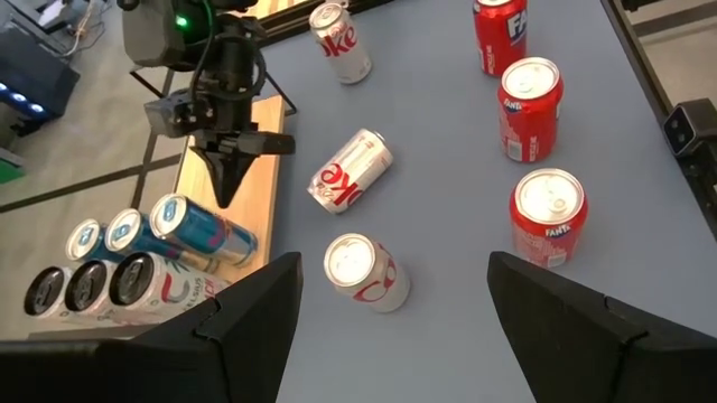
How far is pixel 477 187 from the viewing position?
463 mm

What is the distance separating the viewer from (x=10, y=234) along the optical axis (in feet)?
7.406

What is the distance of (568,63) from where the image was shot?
491 mm

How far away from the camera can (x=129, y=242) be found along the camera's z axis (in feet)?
1.282

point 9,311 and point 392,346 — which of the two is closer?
point 392,346

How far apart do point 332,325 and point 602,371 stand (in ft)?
1.357

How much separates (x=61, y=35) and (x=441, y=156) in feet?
13.576

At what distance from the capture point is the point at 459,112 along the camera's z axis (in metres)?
0.522

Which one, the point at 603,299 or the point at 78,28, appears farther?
the point at 78,28

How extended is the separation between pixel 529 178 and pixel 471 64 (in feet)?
0.989

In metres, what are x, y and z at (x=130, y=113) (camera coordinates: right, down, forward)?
(-1.534, -0.604, 2.379)

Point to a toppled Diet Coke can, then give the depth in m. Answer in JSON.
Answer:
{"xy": [350, 169], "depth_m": 0.479}

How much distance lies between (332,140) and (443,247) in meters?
0.258

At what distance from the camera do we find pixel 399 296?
0.409 meters

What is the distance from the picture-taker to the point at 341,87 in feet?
2.071

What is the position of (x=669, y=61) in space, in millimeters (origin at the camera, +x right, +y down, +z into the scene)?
(1127, -527, 1314)

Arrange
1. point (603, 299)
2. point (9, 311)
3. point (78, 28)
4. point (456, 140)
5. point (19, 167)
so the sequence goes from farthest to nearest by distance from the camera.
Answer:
point (78, 28) > point (19, 167) > point (9, 311) > point (456, 140) > point (603, 299)

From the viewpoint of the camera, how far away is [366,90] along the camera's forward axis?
1.993ft
